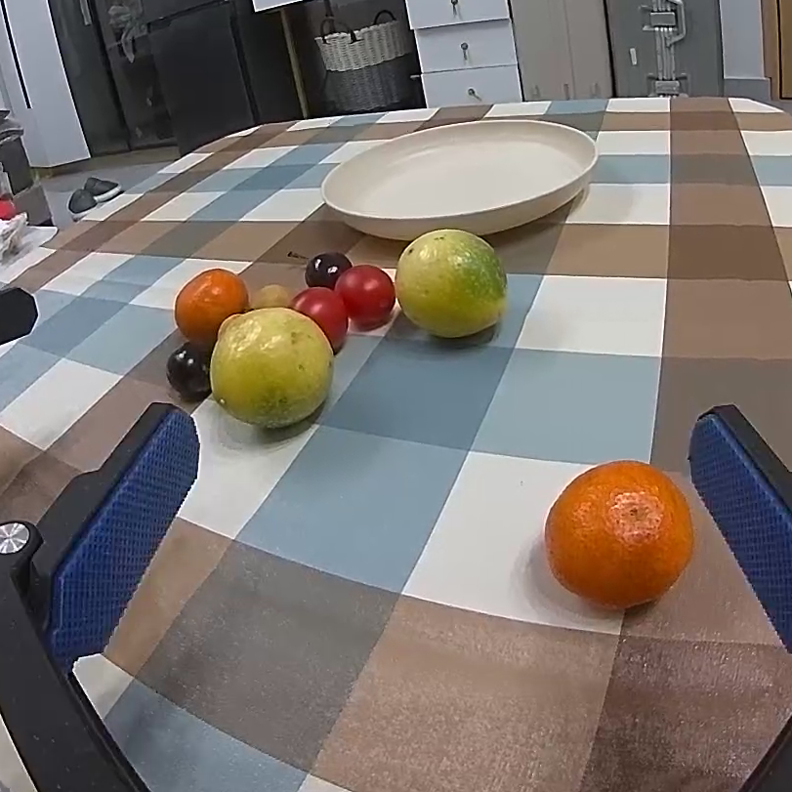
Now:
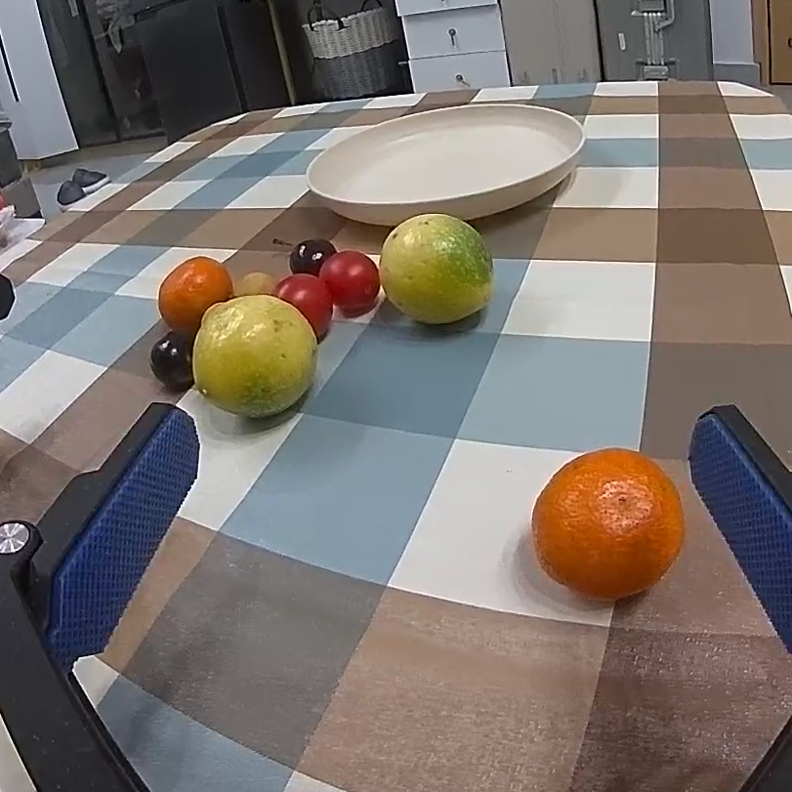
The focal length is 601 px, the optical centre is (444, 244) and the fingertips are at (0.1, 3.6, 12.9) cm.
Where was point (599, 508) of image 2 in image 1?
[611, 518]
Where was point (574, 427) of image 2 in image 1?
[586, 440]
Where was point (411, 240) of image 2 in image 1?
[427, 255]
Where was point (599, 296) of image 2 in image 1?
[611, 311]
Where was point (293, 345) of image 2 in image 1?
[310, 357]
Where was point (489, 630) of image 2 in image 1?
[501, 638]
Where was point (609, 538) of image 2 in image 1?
[621, 548]
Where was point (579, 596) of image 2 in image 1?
[590, 604]
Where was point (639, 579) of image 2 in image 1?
[649, 588]
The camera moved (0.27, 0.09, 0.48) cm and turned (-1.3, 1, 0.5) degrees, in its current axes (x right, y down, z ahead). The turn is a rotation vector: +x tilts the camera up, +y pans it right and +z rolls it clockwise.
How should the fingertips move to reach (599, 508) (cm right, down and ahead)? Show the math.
Same point in image 1: (611, 518)
Lens distortion: too large to triangulate
Depth ≈ 16.4 cm
Right of the camera ≈ 4.7 cm
Down from the camera ≈ 7.9 cm
Offset = (right, down, depth) - fingertips = (4.7, 7.9, 16.4) - (0.1, 3.6, 12.9) = (4.6, 4.3, 3.5) cm
Between the fingers? no
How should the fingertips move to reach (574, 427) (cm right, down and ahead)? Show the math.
Same point in image 1: (586, 440)
Lens distortion: small
Without the rotation = (586, 440) rotated by (1.3, -1, -0.5) degrees = (576, 423)
Shift in y = 423 - 427 = -4 px, too small to triangulate
Depth ≈ 24.4 cm
Right of the camera ≈ 5.6 cm
Down from the camera ≈ 7.8 cm
Offset = (right, down, depth) - fingertips = (5.6, 7.8, 24.4) - (0.1, 3.6, 12.9) = (5.5, 4.2, 11.5) cm
Between the fingers? no
